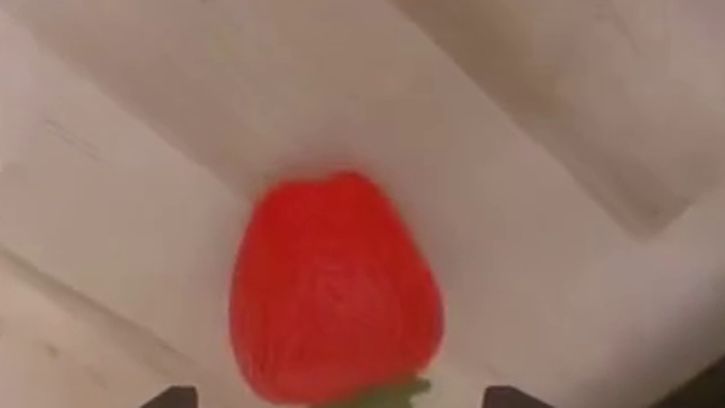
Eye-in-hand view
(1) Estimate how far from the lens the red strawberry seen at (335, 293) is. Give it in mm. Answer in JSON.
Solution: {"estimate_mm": 120}
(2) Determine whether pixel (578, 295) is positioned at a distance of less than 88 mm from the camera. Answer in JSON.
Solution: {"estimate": false}
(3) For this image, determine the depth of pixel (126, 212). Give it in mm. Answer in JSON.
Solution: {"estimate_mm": 145}
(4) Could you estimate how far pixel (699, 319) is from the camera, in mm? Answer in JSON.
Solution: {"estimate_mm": 169}
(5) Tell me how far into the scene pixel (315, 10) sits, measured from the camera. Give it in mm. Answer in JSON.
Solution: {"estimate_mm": 132}
